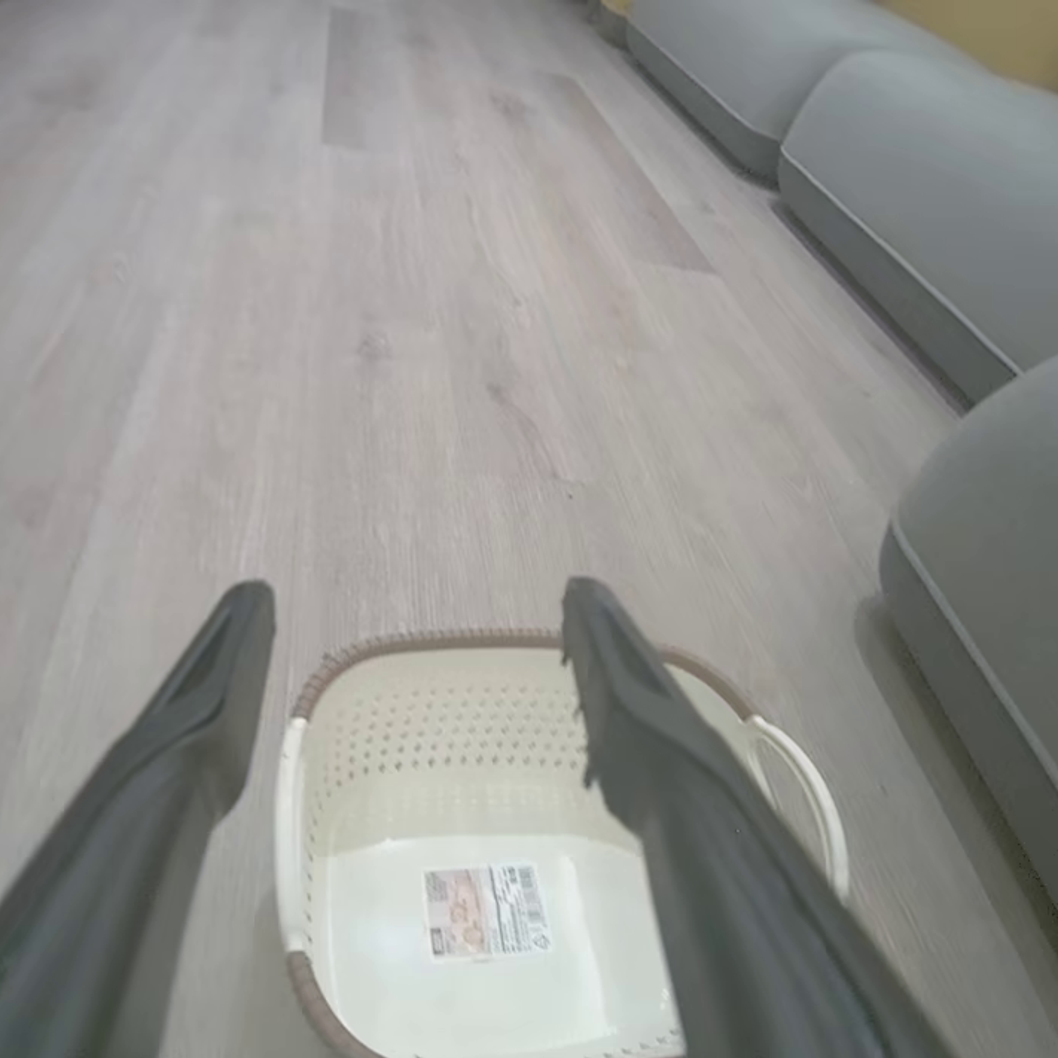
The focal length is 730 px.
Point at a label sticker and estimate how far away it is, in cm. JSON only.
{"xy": [487, 920], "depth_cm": 48.4}
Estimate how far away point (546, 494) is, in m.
0.82
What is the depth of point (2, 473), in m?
0.69
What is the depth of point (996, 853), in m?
0.59
